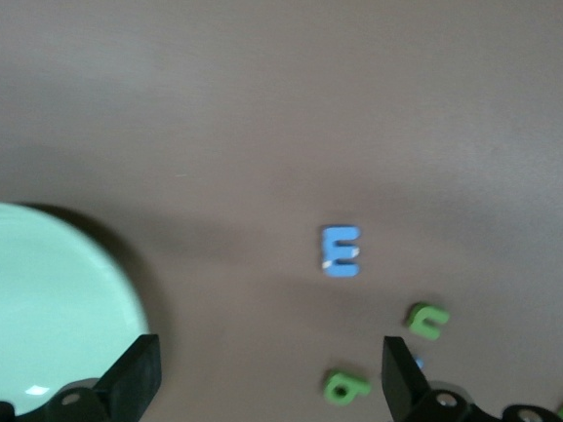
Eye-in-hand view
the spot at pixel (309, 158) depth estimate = 26.2 centimeters
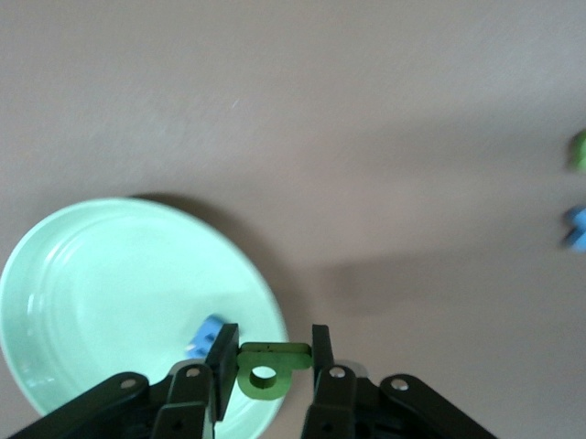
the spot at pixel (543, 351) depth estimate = 23.0 centimeters
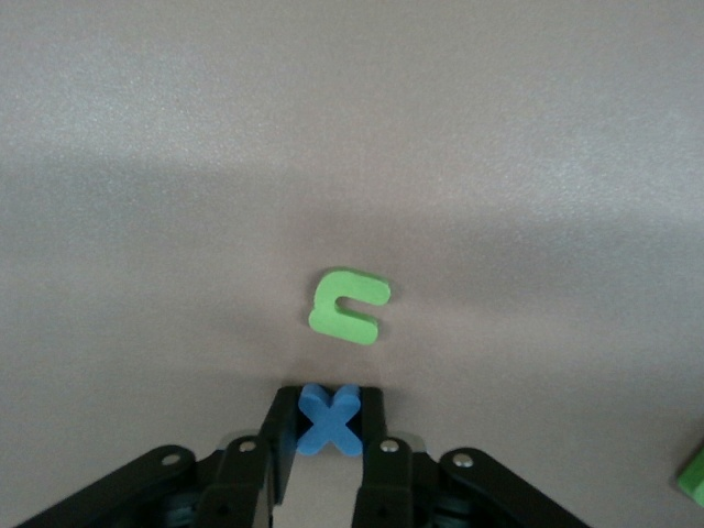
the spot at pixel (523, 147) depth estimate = 13.9 centimeters
